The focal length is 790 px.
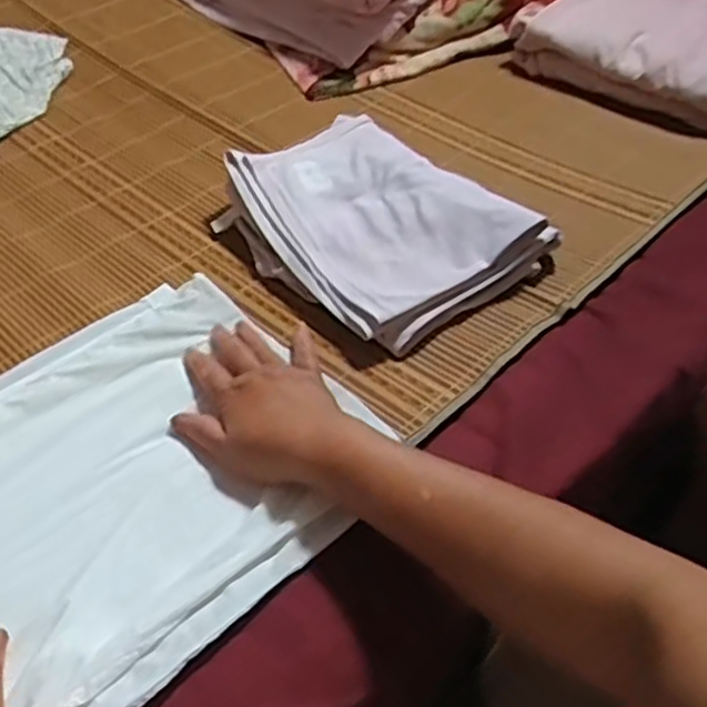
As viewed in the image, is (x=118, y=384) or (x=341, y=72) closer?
(x=118, y=384)

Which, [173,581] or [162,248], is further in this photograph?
[162,248]

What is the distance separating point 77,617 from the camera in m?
0.465

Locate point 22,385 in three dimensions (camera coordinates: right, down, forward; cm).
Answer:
(-25.7, 2.5, 59.5)

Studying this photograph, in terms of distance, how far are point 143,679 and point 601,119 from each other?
752 millimetres

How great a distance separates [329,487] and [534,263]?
29.8 cm

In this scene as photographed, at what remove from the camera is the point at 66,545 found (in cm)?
50.5

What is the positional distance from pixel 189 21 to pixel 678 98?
612mm

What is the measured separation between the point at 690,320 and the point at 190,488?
0.443 meters

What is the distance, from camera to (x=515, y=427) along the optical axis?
0.600m

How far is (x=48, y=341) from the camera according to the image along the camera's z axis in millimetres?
650

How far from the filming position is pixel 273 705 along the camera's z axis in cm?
45.6

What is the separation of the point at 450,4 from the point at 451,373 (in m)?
0.563

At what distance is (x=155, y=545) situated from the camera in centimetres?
51.0

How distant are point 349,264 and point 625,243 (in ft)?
0.844

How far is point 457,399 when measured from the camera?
2.002 ft

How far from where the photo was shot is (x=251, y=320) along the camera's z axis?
67.5cm

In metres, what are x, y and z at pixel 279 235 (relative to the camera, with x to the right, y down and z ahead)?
(-0.067, -0.105, 0.700)

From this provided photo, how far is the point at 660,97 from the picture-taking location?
87.8 cm

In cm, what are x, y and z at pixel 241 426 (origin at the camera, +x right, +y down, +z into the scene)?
(-7.9, 5.1, 54.5)

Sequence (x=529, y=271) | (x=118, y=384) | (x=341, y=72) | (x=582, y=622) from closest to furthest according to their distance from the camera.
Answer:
1. (x=582, y=622)
2. (x=118, y=384)
3. (x=529, y=271)
4. (x=341, y=72)

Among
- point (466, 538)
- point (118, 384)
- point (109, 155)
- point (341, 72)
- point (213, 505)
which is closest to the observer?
point (466, 538)

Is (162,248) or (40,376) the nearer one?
(40,376)
